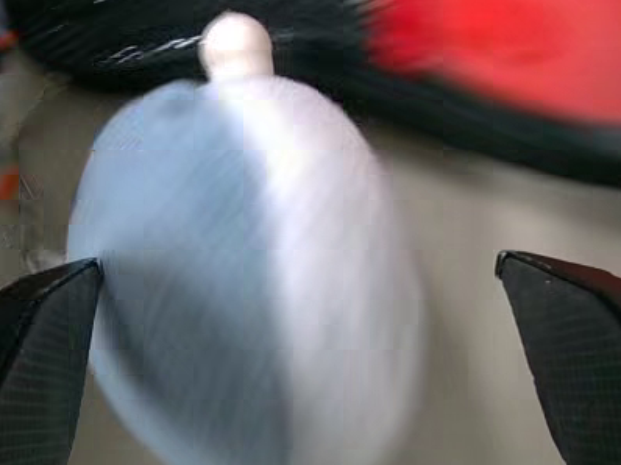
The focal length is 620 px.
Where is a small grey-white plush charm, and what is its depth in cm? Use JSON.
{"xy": [259, 340], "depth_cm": 8.7}
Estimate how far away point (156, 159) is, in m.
0.10
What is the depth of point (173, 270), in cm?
9.2
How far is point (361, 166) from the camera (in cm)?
10.3
